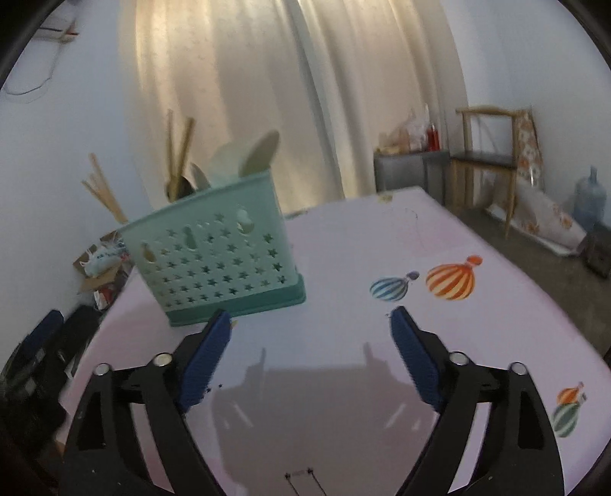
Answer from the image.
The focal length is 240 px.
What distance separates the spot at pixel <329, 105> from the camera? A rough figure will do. 1.2 m
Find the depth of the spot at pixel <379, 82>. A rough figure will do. 1.2 m
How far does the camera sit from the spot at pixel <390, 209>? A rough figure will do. 0.4 m
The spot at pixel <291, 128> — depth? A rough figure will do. 1.3 m
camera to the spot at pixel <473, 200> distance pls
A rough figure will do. 1.3 m
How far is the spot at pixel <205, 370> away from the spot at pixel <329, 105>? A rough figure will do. 1.5 m
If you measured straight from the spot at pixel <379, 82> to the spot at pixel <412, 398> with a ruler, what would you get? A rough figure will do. 1.7 m
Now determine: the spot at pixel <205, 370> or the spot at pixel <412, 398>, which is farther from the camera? the spot at pixel <412, 398>
